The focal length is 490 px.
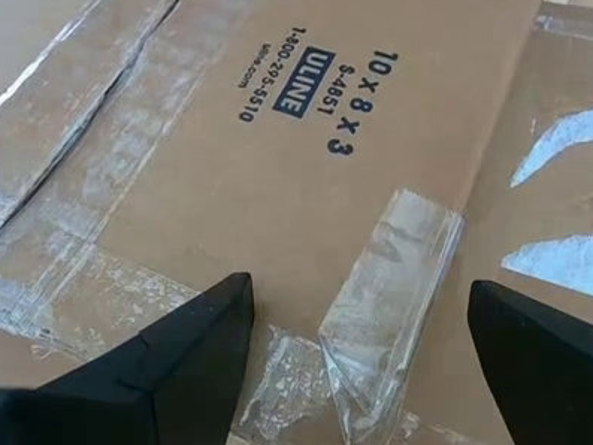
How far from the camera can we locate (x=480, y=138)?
0.126 metres

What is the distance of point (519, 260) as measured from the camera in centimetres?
19.2

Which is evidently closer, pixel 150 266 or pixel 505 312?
pixel 505 312

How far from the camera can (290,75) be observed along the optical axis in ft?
0.455

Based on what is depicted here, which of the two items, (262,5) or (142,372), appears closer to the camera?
(142,372)

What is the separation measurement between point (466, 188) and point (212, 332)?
0.244 ft

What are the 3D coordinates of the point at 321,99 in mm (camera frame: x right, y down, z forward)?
(7, -34, 134)

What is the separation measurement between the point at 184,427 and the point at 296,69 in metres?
0.103

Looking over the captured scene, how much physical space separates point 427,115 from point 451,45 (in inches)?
1.01

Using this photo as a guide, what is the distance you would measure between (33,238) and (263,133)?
2.55 inches

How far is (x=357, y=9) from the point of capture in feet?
0.479

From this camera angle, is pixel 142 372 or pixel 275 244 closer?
pixel 142 372

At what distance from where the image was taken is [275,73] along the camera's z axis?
13.9 cm

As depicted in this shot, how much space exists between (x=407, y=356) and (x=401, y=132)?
0.058 m

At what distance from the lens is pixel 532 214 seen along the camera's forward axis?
0.197 metres

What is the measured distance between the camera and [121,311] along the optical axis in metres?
0.113

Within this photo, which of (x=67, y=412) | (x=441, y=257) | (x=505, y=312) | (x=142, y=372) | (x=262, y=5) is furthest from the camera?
(x=262, y=5)

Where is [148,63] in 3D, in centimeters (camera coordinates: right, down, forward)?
(-4.4, -4.8, 14.5)

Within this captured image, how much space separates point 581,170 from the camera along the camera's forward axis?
20.0 cm

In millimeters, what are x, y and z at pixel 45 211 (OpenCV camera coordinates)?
(-65, -3, 127)

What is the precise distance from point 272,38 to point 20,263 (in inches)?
3.66

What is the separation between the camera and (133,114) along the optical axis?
0.453 feet

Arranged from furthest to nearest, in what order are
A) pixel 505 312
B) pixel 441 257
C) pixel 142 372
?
1. pixel 441 257
2. pixel 505 312
3. pixel 142 372
